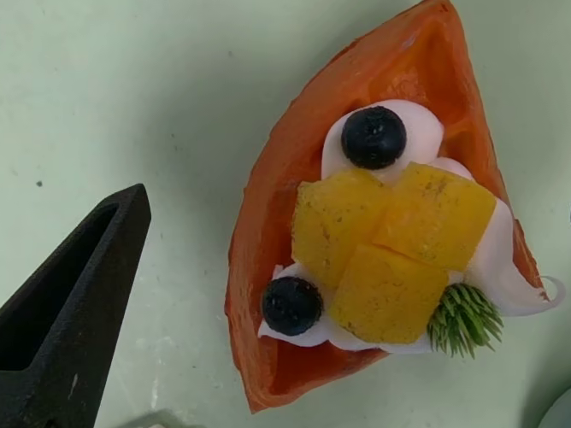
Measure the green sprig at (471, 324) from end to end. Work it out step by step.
Real span ~ 1.5 cm
Edge pixels: (435, 310), (500, 336)
Span in pixels = sqrt((500 - 435)**2 + (336 - 310)**2) = 70 px
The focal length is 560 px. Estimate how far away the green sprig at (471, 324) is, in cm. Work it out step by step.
Distance from the camera = focal length * real span / span in pixels = 560 * 1.5 / 70 = 12.0 cm
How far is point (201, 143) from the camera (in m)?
0.156
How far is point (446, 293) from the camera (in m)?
0.114
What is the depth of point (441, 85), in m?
0.124
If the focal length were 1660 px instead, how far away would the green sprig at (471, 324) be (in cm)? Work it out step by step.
Distance from the camera = focal length * real span / span in pixels = 1660 * 1.5 / 70 = 35.6 cm
